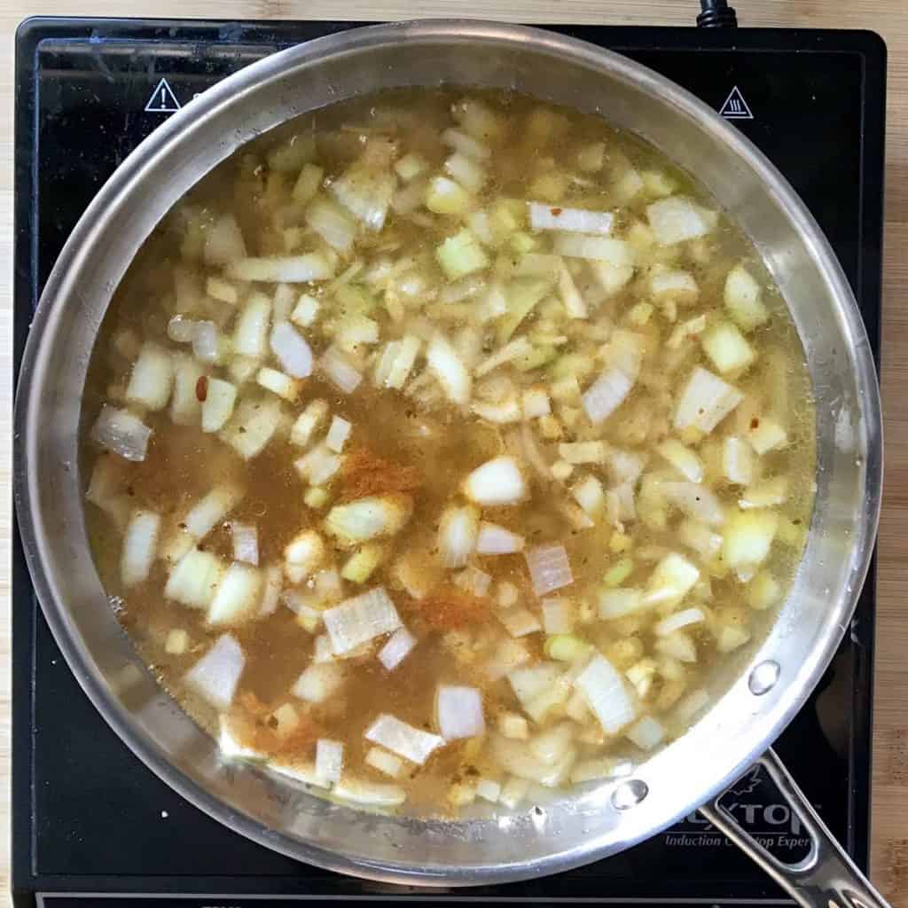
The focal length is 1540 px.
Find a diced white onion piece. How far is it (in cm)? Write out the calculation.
Position in the image: (282, 269)
Endpoints: (224, 270), (333, 267)
Size in the image = √((333 − 224)² + (270 − 267)²) = 109 px
Actual size ≈ 3.4 cm
Distance from the camera = focal length × actual size / size in the image = 1540 × 3.4 / 109 = 48.0 cm
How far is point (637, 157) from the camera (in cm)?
48.9
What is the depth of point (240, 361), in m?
0.483
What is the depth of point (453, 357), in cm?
48.6
